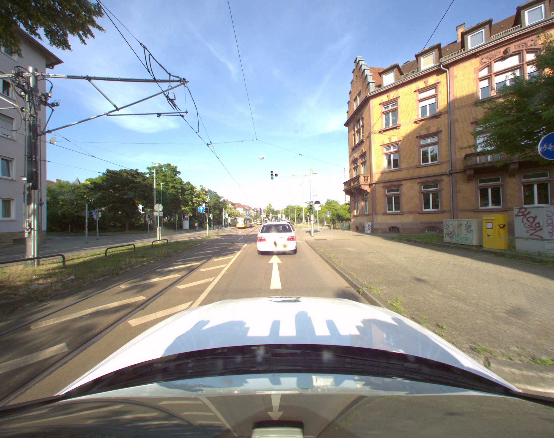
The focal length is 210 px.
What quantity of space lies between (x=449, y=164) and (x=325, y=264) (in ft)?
48.8

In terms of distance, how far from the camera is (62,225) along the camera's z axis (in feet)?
126

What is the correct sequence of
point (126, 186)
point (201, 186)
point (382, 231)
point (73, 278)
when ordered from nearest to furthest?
1. point (73, 278)
2. point (382, 231)
3. point (126, 186)
4. point (201, 186)

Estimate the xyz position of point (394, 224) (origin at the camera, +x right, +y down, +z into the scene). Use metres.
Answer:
(9.80, 0.58, 17.88)

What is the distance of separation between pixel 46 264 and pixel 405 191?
2208cm

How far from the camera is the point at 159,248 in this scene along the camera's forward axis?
11.7m

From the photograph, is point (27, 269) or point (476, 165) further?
point (476, 165)

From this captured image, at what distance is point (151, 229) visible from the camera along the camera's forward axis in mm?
41410

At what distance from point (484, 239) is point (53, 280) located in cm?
1361

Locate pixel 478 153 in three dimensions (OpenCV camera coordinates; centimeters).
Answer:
(814, -264, 855)

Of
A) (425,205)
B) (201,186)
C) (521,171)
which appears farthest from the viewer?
(201,186)

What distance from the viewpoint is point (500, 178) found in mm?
13845

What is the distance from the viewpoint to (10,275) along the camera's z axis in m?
5.56

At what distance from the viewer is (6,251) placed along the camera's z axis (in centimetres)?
1350

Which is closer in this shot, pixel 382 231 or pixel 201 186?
pixel 382 231

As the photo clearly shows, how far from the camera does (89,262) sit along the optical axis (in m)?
7.62

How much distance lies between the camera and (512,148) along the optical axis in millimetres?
7615

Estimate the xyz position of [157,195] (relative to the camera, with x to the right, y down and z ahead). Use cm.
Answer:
(-2247, -404, 3784)

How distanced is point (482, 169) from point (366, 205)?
352 inches

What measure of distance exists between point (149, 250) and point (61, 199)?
54271 mm

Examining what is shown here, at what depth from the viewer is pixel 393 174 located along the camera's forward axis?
18003mm

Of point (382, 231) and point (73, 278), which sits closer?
point (73, 278)

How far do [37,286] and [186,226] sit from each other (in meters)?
47.1
